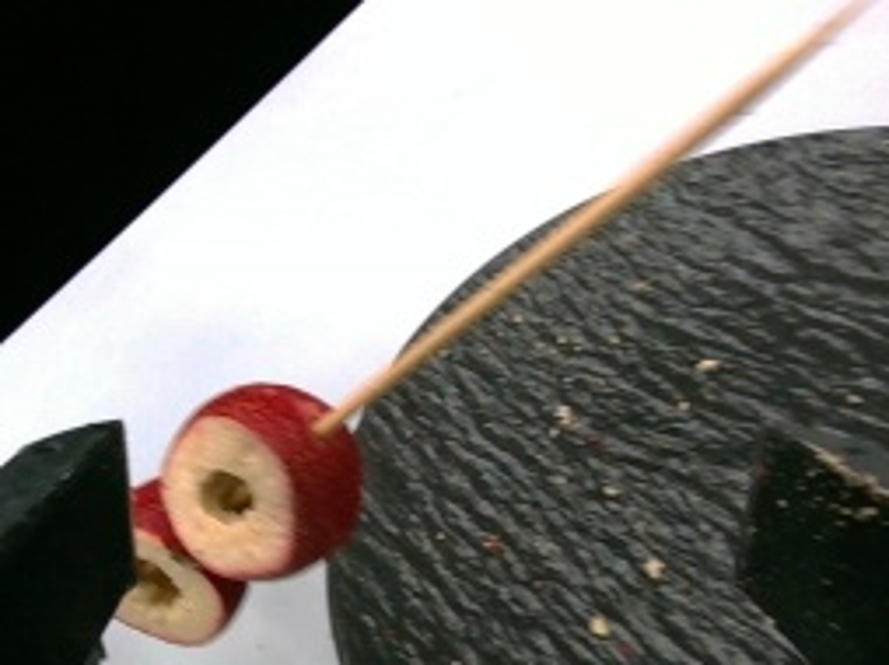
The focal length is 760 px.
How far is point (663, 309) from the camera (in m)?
0.211
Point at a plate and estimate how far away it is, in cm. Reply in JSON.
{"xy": [855, 281], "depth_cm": 18.6}
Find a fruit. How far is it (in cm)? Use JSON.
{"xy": [260, 481], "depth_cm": 11.3}
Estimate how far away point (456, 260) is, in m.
0.293
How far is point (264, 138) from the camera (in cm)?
45.8
